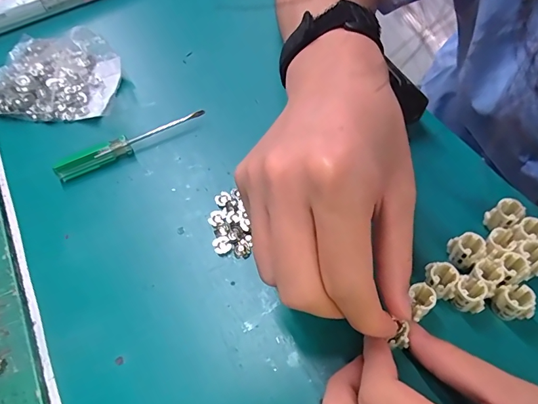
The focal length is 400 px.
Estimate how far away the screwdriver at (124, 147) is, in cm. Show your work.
Edges: (55, 174), (203, 111)
Physical size across the line of sight: about 12.4 cm
Size in pixels = sqrt((203 - 55)^2 + (174 - 111)^2) = 161 px
Distance from the camera = focal length * physical size / size in pixels = 400 * 12.4 / 161 = 30.8 cm
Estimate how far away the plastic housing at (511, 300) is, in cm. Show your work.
Edges: (491, 302), (536, 302)
Physical size across the line of sight: about 2.4 cm
Size in pixels = 536 - 491 = 45 px
Distance from the camera = focal length * physical size / size in pixels = 400 * 2.4 / 45 = 21.3 cm
